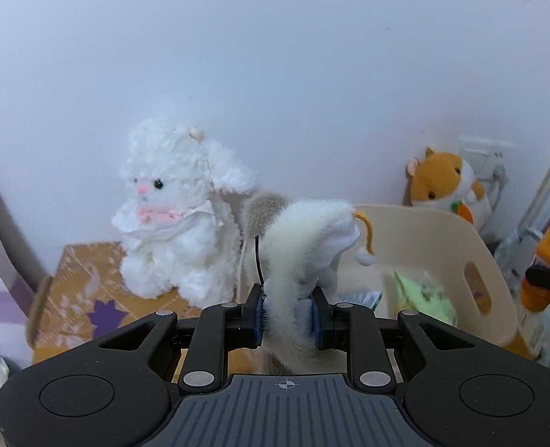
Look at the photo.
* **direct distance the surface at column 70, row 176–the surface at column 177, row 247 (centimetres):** 22.4
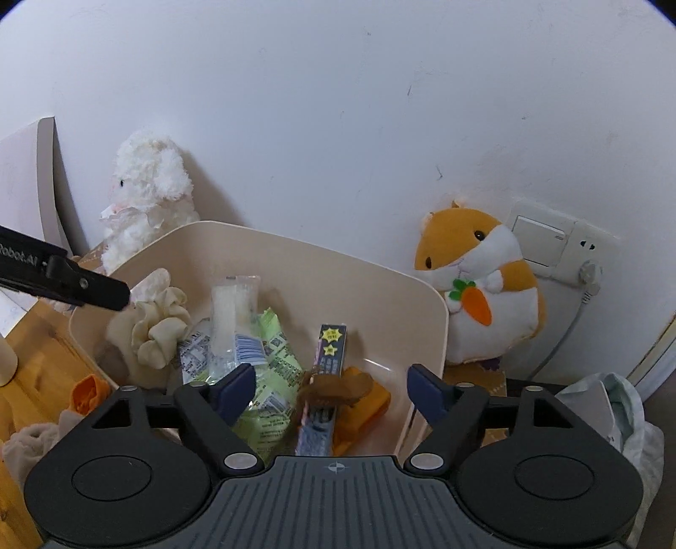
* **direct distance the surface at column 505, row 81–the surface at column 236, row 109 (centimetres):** 30.2
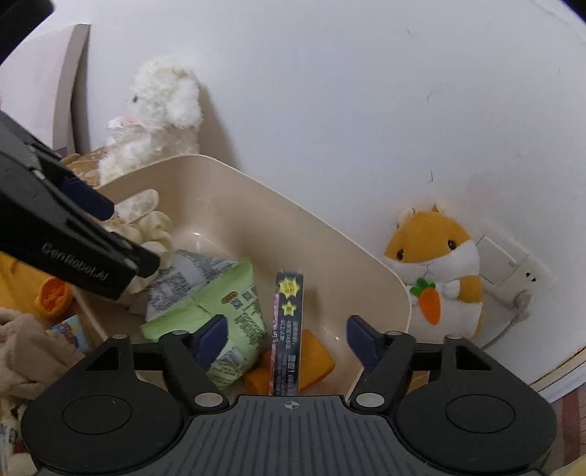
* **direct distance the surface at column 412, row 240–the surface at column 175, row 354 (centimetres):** 26.3
